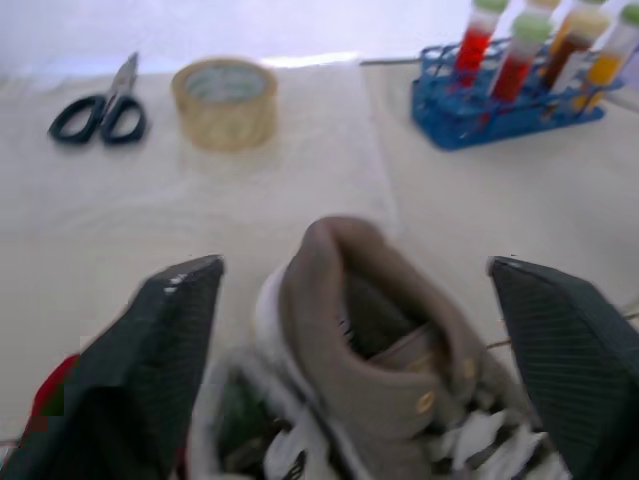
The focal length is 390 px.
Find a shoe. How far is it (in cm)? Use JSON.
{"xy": [415, 402], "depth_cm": 15.4}
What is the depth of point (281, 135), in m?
0.384
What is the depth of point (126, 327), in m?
0.064
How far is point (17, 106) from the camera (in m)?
0.370
